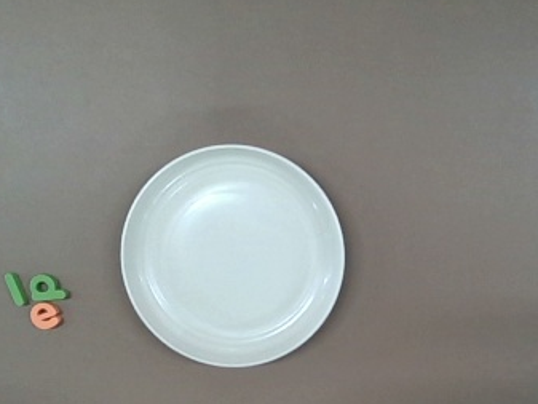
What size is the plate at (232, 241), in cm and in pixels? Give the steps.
Actual size ≈ 20.0 cm
Edges: (122, 256), (344, 256)
Apparent size = 344 - 122 = 222 px
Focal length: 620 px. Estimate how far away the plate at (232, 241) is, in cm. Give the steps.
Depth = focal length * actual size / apparent size = 620 * 20.0 / 222 = 55.9 cm
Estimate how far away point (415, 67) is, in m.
0.544
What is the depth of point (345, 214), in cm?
56.7
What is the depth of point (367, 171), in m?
0.560
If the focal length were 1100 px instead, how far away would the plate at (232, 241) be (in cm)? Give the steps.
Depth = focal length * actual size / apparent size = 1100 * 20.0 / 222 = 99.1 cm
